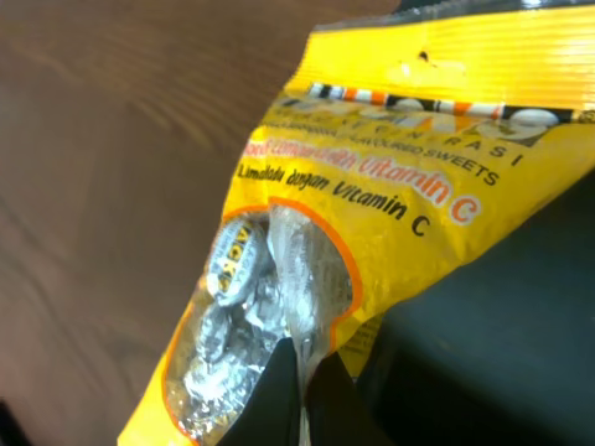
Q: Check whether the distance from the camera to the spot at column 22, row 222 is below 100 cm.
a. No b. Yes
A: b. Yes
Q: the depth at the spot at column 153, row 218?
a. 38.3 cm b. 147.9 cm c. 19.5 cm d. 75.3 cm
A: a. 38.3 cm
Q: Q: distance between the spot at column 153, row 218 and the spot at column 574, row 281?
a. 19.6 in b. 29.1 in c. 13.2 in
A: c. 13.2 in
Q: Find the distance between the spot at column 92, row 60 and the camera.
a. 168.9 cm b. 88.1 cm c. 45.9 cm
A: c. 45.9 cm
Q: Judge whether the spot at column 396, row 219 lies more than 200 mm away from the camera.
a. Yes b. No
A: b. No
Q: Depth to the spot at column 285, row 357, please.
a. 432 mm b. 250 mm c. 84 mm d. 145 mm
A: c. 84 mm
